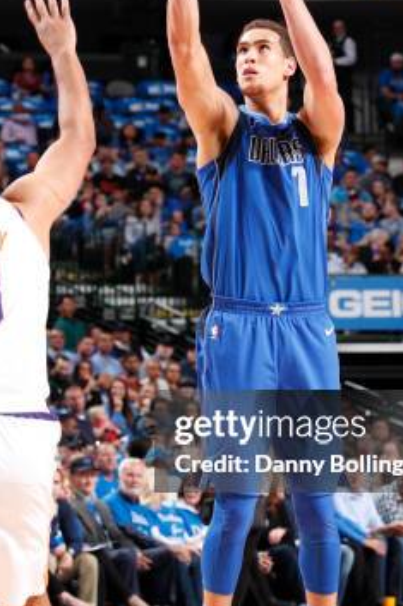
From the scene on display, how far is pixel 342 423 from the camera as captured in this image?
25.4ft

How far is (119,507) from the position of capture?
13.8 m

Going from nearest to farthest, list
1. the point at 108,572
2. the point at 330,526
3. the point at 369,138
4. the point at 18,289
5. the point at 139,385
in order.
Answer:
the point at 18,289 < the point at 330,526 < the point at 108,572 < the point at 139,385 < the point at 369,138

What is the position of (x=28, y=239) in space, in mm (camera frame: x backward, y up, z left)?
(-6228, 227, 619)

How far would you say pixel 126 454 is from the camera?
46.6 feet

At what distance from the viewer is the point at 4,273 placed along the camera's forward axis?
20.1 ft

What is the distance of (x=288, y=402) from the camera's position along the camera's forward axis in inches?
284

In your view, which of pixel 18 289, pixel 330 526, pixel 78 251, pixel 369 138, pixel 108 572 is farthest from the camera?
pixel 369 138

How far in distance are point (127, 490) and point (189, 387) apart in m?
3.18

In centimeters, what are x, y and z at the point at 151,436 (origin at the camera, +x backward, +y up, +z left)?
(-1451, -111, 41)

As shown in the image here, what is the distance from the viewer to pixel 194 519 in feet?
46.5

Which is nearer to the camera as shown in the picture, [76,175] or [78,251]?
[76,175]

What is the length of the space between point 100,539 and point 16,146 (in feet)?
31.7

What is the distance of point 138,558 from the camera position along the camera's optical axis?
44.8 feet

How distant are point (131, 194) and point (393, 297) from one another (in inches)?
153

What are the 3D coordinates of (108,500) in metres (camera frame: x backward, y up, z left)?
(-13.73, -1.55, 0.73)

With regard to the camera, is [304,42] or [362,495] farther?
[362,495]

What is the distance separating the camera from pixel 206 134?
7238mm

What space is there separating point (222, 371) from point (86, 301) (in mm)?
12628

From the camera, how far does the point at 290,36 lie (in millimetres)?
7238

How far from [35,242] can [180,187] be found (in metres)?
15.5

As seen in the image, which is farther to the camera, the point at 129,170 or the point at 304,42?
the point at 129,170

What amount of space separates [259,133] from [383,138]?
18.8m
